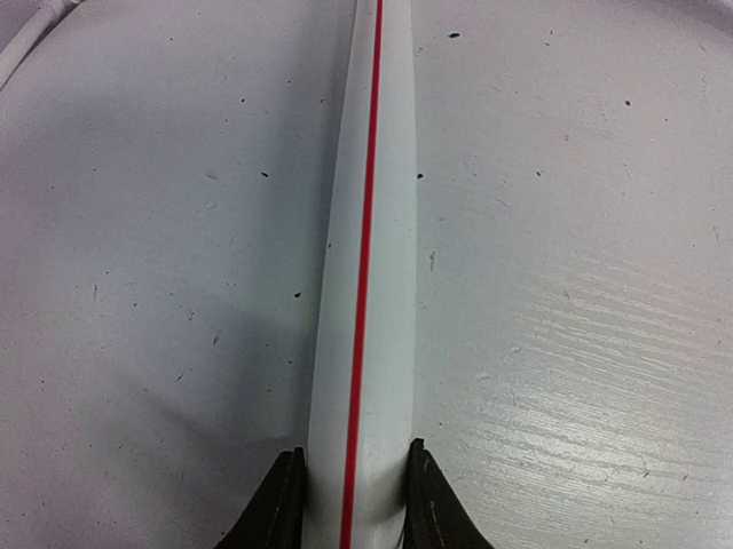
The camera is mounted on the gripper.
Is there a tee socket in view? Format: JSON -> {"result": false}
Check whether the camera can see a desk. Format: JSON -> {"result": true}
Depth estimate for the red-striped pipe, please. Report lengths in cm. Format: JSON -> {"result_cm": 11.8}
